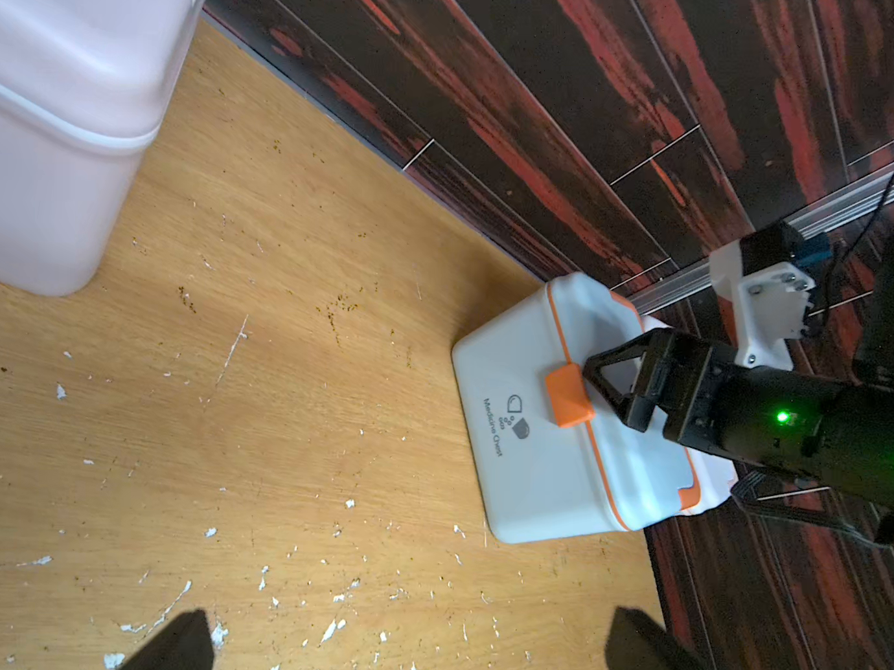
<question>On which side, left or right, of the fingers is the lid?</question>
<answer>Left, I think.</answer>
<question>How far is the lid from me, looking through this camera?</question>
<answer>Roughly 13.7 centimeters from the viewpoint.</answer>
